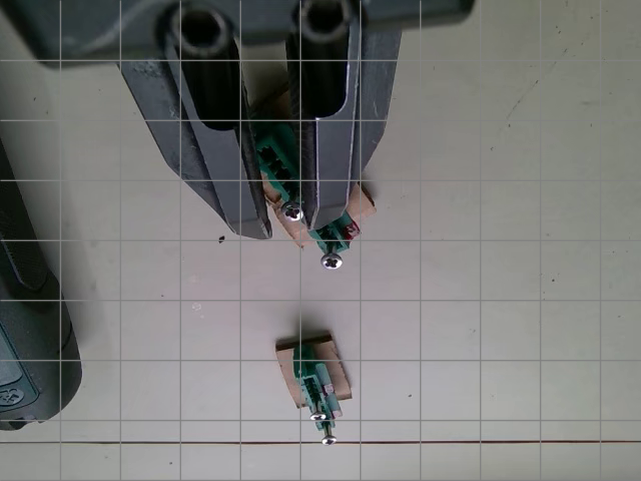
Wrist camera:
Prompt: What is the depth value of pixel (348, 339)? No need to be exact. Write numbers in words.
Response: sixteen centimetres

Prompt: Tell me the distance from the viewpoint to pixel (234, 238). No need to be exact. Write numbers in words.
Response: thirteen centimetres

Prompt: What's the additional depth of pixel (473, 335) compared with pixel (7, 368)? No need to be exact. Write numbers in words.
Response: four centimetres

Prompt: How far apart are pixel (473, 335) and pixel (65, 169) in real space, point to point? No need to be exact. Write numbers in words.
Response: sixteen centimetres

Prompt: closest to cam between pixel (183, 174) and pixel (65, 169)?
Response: pixel (183, 174)

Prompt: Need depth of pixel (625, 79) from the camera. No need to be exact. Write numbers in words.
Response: eleven centimetres

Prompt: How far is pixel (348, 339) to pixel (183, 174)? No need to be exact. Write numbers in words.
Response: eleven centimetres

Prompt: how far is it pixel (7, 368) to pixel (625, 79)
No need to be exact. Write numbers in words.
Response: twenty-one centimetres

